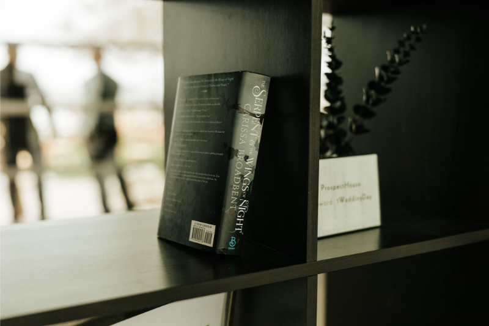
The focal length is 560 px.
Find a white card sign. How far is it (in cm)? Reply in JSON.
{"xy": [348, 194], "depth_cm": 86.2}
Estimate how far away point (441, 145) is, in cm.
95.9
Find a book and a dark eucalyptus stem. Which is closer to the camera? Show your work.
Book: pixel (213, 159), depth ≈ 72.7 cm
Dark eucalyptus stem: pixel (371, 98), depth ≈ 95.0 cm
Comparison: 72.7 < 95.0
Closer: book
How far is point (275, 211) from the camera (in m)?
0.746
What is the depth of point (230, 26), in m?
0.811
